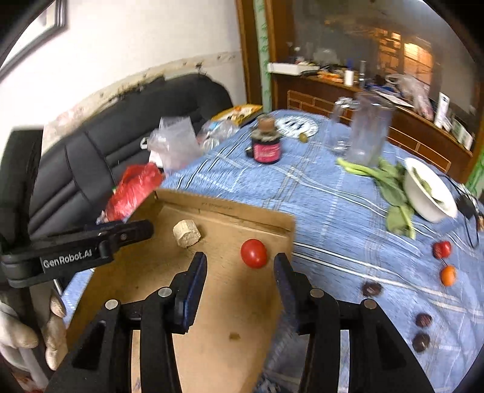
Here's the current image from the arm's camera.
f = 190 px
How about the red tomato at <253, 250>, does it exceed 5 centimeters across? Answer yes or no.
no
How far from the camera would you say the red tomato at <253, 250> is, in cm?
It's 19.4 centimeters away.
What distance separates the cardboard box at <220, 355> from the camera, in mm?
About 139 millimeters.
